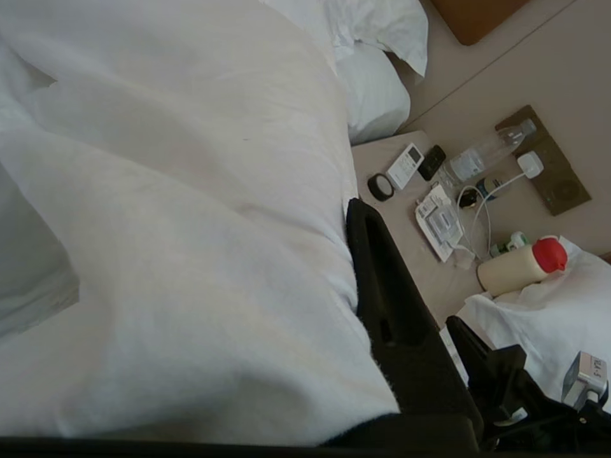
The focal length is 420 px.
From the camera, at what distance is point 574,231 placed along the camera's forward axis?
0.989 meters

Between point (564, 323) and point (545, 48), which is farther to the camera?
point (545, 48)

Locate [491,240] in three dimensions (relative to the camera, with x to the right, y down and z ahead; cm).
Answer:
(49.2, 2.9, 109.8)

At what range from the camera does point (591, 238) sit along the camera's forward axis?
97.0 centimetres

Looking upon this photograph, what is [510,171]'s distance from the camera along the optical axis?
1.046 metres

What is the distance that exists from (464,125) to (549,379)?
66.9cm

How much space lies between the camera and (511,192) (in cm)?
105.7

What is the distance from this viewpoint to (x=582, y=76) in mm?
905

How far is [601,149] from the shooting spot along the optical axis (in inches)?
36.04

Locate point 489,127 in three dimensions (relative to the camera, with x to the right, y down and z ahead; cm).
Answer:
(46.7, -25.7, 105.5)

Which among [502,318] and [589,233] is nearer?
[502,318]

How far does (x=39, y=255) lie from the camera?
0.436 meters

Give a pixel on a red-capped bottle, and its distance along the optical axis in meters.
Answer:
[523, 267], 0.871 meters

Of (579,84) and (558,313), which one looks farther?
(579,84)

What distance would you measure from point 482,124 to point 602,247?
40.5 centimetres

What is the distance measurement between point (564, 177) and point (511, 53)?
1.041ft

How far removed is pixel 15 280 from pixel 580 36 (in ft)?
3.642

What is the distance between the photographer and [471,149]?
105.4 cm

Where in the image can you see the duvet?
(182, 254)
